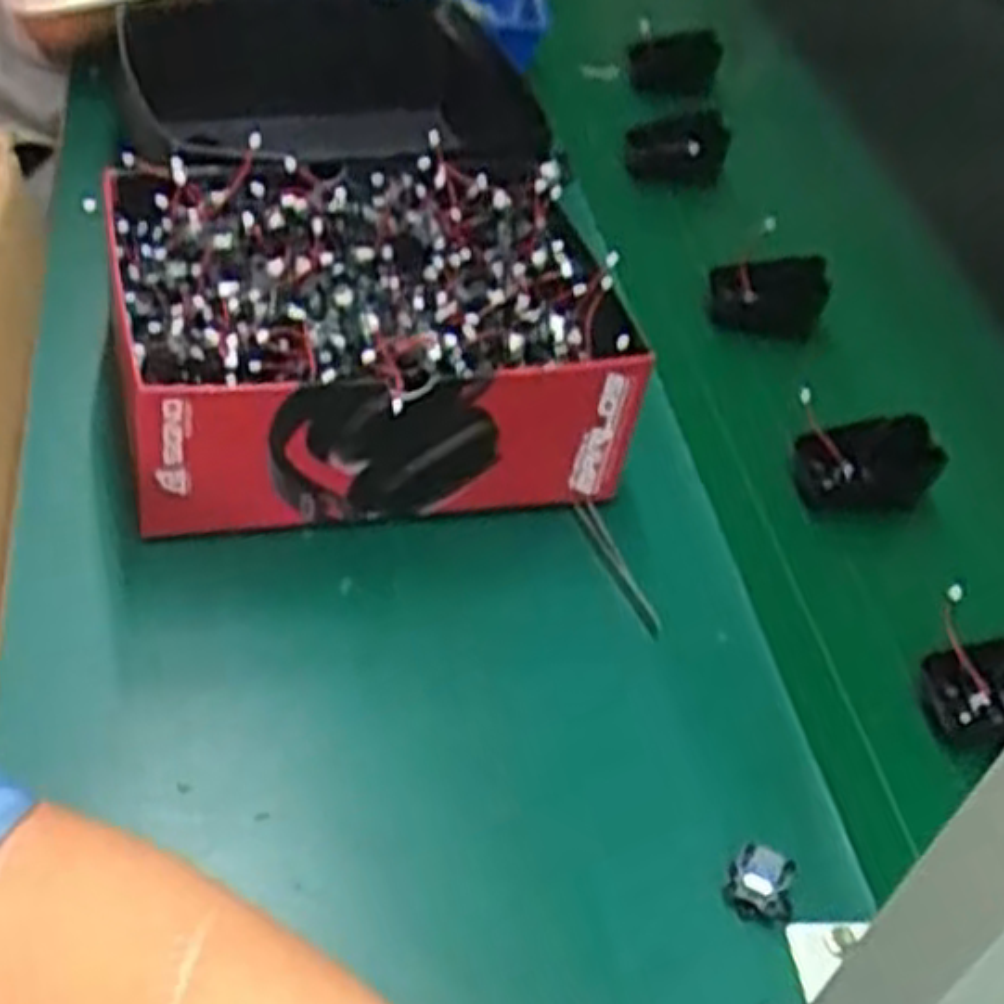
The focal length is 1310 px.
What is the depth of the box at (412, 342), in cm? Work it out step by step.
Edges: (115, 342), (647, 345)
Physical size ≈ 27.5 cm
Size in the image = sqrt((647 - 115)^2 + (345 - 342)^2) = 532 px
Depth = focal length * physical size / size in the image = 1310 * 27.5 / 532 = 67.7 cm
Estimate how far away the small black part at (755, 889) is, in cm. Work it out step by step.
Edges: (760, 843), (760, 924)
Physical size ≈ 3.2 cm
Size in the image = 924 - 843 = 81 px
Depth = focal length * physical size / size in the image = 1310 * 3.2 / 81 = 51.8 cm
